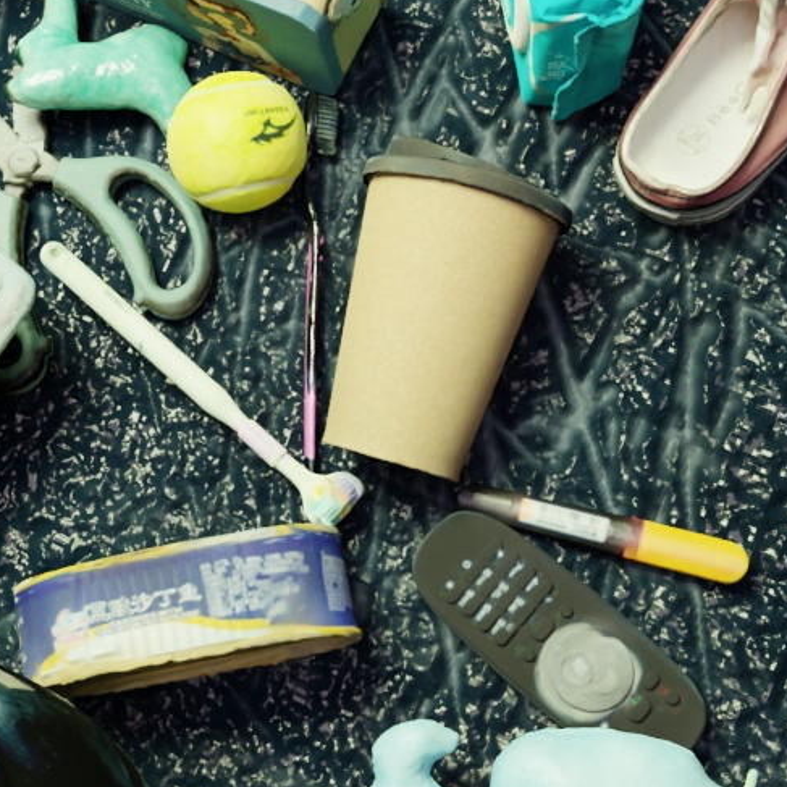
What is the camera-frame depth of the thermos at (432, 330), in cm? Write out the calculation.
Edges: (481, 159), (354, 452)
True span across the line of sight ~ 13.8 cm
Span in the image = sqrt((481 - 354)**2 + (452 - 159)**2) = 319 px
Focal length ~ 1480 px
Distance = focal length * true span / span in the image = 1480 * 13.8 / 319 = 64.0 cm
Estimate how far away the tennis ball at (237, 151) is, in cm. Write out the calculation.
Edges: (166, 142), (308, 142)
True span across the line of sight ~ 6.6 cm
Span in the image = 308 - 166 = 142 px
Distance = focal length * true span / span in the image = 1480 * 6.6 / 142 = 68.8 cm
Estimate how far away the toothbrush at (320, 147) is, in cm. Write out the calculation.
Edges: (325, 96), (313, 464)
True span across the line of sight ~ 17.2 cm
Span in the image = sqrt((325 - 313)**2 + (464 - 96)**2) = 368 px
Distance = focal length * true span / span in the image = 1480 * 17.2 / 368 = 69.2 cm
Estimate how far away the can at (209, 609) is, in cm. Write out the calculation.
Edges: (19, 638), (348, 579)
True span across the line of sight ~ 14.4 cm
Span in the image = sqrt((348 - 19)**2 + (638 - 579)**2) = 334 px
Distance = focal length * true span / span in the image = 1480 * 14.4 / 334 = 63.8 cm
